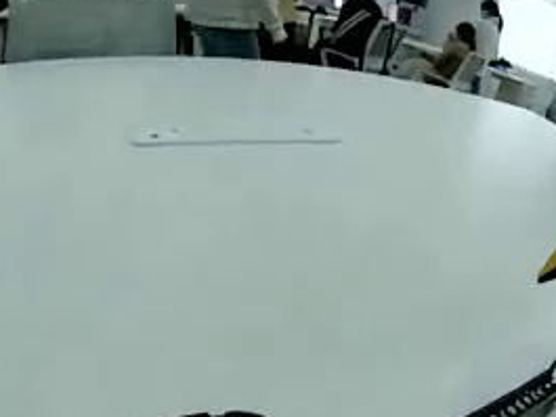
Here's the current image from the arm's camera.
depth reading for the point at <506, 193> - 593 mm
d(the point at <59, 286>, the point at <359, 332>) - 204 mm
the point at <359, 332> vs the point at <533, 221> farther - the point at <533, 221>
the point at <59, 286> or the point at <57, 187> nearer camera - the point at <59, 286>
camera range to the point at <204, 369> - 236 mm
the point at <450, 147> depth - 710 mm
